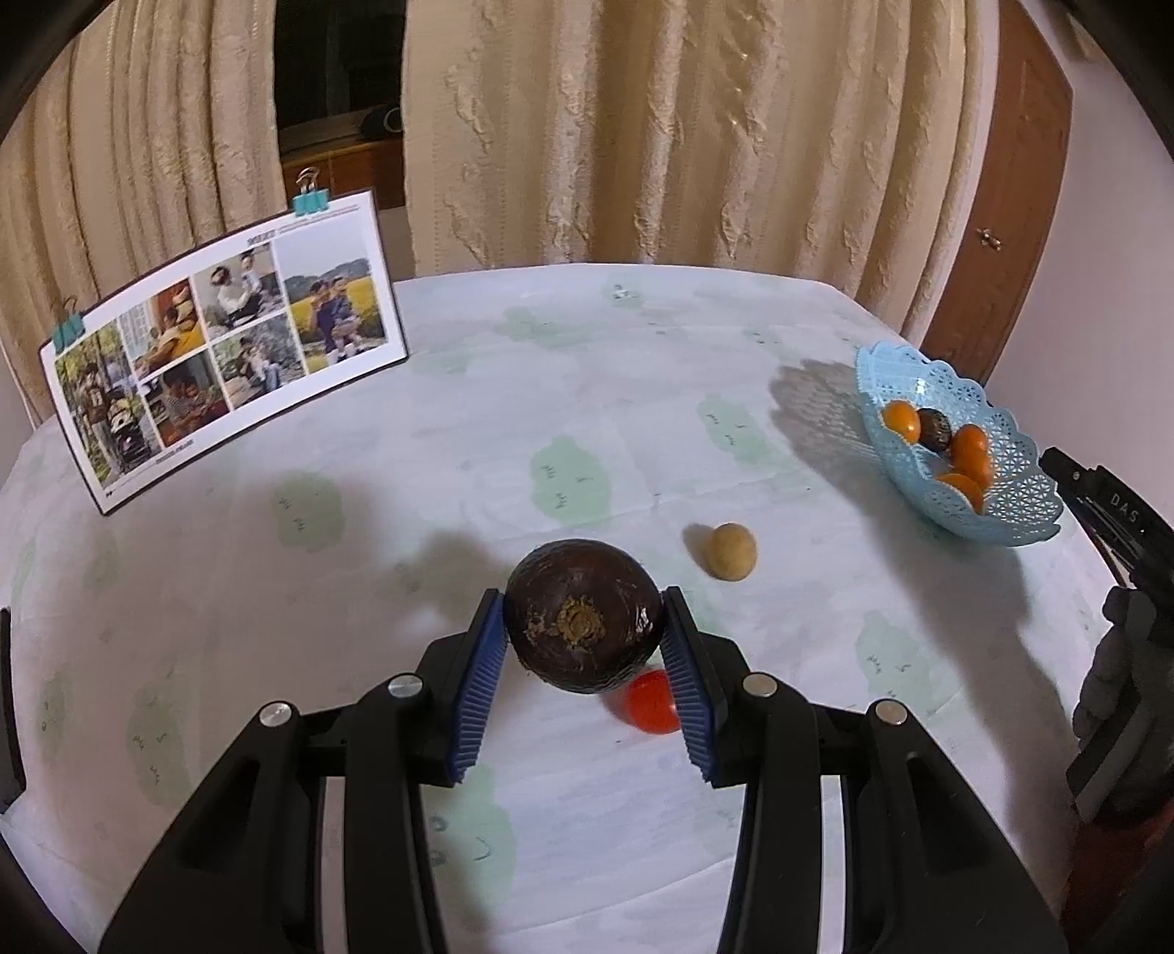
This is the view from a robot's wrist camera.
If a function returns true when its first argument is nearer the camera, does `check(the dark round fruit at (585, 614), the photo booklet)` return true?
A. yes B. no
A
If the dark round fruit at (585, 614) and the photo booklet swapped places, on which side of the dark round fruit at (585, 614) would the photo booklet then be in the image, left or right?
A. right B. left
A
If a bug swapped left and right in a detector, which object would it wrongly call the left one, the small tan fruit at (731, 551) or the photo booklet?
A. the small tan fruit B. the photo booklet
A
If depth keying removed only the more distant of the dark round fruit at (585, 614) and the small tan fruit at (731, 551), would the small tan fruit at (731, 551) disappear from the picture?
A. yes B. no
A
